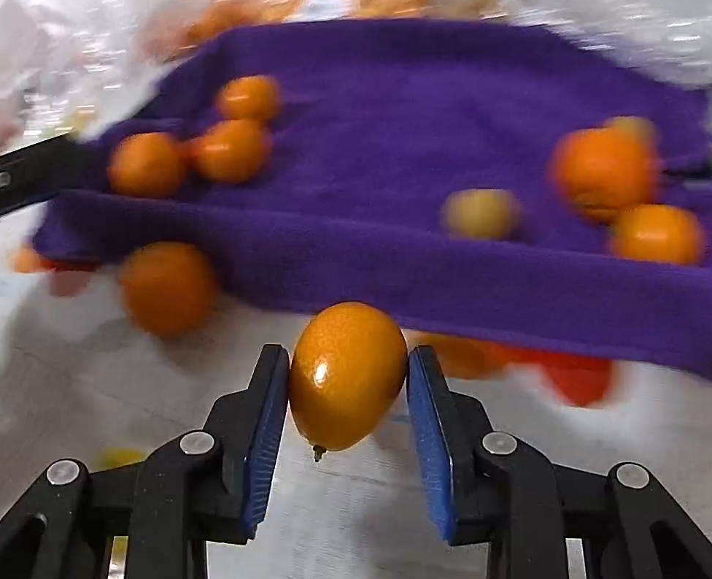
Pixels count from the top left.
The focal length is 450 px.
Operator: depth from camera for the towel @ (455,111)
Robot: 9.7 in
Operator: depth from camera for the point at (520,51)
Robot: 10.0 in
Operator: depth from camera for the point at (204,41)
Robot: 14.9 in
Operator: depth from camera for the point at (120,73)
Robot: 12.8 in
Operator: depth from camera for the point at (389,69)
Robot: 11.3 in
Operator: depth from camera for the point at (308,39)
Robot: 11.6 in
